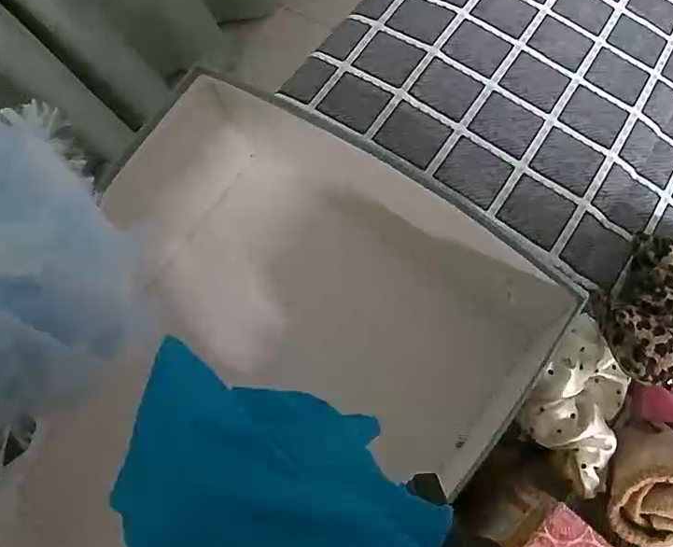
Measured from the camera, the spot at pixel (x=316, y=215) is 33 centimetres away.
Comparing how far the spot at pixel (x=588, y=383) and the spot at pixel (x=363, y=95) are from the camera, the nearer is the spot at pixel (x=588, y=383).
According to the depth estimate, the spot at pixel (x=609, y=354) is 25 centimetres from the camera.
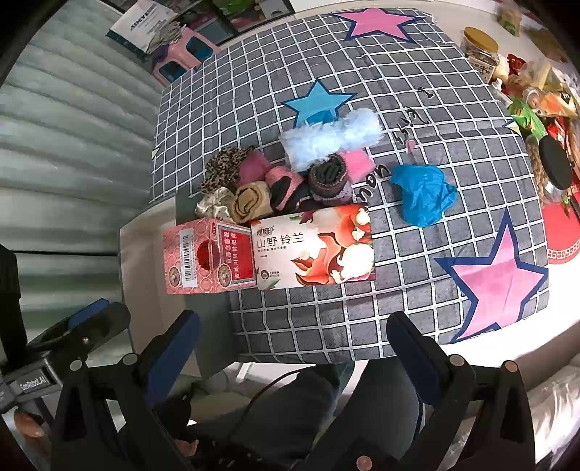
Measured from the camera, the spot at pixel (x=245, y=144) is 35 centimetres away.
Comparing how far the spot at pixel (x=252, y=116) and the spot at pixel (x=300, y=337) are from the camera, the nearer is the spot at pixel (x=300, y=337).
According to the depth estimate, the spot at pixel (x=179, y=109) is 43 centimetres from the camera.
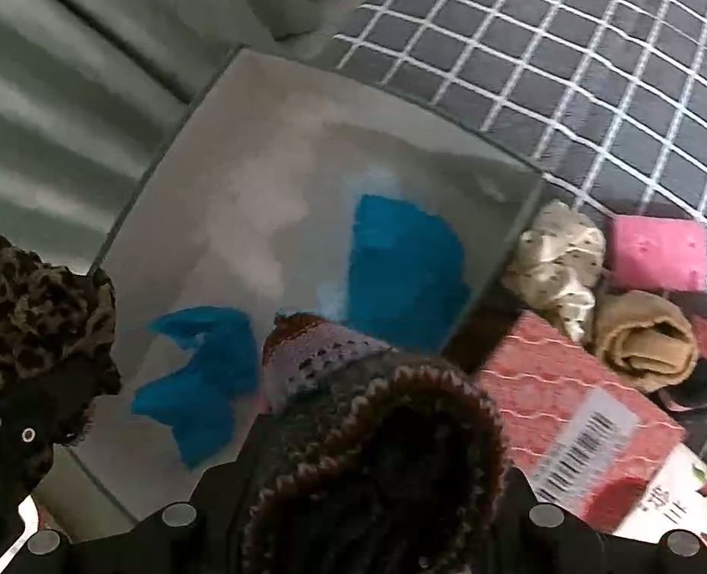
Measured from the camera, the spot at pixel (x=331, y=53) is 35 centimetres away.
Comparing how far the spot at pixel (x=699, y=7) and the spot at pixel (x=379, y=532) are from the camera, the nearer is the spot at pixel (x=379, y=532).
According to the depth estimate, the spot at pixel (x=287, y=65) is 26 centimetres from the camera.
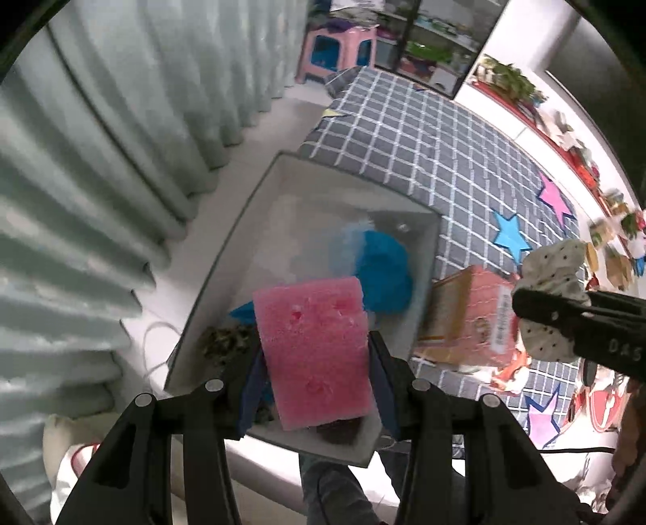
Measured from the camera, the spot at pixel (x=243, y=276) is 30 centimetres away.
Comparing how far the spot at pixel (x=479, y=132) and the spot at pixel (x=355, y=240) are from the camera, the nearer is the spot at pixel (x=355, y=240).
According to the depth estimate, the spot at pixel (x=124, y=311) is 69 centimetres from the camera.
